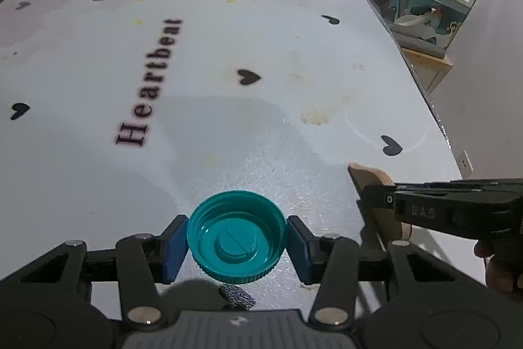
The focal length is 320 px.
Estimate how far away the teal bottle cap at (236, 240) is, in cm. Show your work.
Physical size ≈ 4.4 cm
Opposite edges: (236, 190), (236, 284)
Size in the image = 284 - 190 = 94 px
Distance = focal length × physical size / size in the image = 320 × 4.4 / 94 = 15.0 cm
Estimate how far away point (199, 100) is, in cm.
31.4
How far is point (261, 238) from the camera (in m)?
0.143
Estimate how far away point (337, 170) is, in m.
0.283
